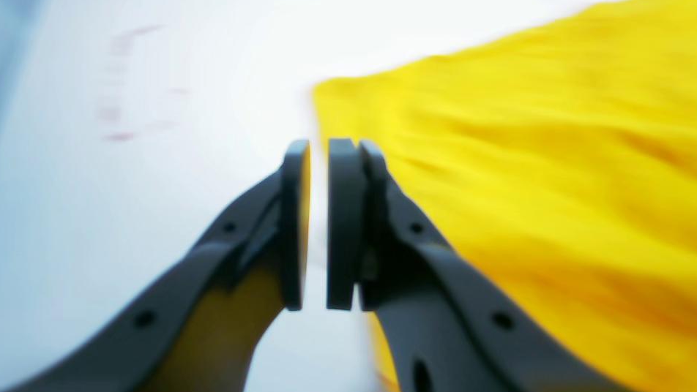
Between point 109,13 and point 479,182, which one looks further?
point 109,13

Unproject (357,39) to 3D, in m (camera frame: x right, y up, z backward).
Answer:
(0.007, 0.128, -0.324)

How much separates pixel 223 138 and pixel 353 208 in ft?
0.81

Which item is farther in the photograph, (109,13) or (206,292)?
(109,13)

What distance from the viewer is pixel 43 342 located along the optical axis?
0.27 meters

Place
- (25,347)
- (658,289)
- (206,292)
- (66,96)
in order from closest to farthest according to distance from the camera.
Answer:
1. (206,292)
2. (658,289)
3. (25,347)
4. (66,96)

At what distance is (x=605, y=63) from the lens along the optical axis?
0.850ft

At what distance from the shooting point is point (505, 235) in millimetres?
227

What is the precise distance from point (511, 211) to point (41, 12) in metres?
0.63

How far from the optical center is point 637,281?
0.654 feet

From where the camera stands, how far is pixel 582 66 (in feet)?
0.86

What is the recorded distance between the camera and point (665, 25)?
258 millimetres

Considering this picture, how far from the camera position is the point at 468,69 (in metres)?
0.28

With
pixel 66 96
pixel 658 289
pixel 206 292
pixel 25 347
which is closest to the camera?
pixel 206 292

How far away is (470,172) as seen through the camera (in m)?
0.25

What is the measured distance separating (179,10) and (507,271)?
404 mm

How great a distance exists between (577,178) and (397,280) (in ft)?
0.62

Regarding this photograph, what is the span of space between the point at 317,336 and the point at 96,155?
265 mm

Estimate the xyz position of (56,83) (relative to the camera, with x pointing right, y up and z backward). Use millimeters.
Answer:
(-318, 123, -412)

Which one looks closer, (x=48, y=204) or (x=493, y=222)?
(x=493, y=222)

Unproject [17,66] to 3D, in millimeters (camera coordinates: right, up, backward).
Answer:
(-401, 157, -456)

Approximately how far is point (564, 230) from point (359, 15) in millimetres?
233

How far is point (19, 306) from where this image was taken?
29.3 centimetres
